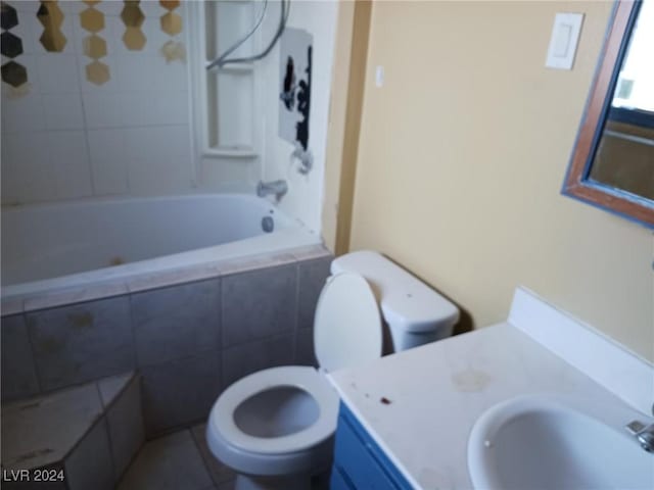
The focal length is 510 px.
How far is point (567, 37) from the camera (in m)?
1.036
